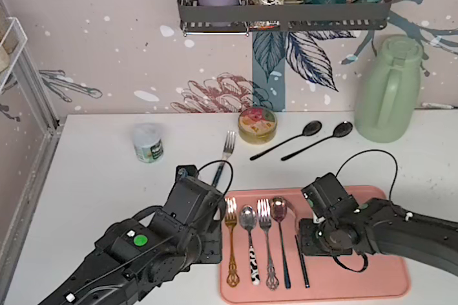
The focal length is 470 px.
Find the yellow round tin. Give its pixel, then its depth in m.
(257, 125), 1.170 m
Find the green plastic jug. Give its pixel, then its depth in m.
(386, 101), 1.022 m
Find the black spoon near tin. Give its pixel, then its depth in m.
(314, 126), 1.203 m
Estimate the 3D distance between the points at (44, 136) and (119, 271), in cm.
89.1
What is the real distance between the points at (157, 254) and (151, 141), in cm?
61.5
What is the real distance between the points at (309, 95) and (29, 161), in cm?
74.3
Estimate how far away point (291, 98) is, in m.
1.25
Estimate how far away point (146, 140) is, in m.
1.11
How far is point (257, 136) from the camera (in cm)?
115.9
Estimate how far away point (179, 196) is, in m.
0.59
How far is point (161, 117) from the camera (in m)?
1.25
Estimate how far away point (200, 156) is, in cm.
114.9
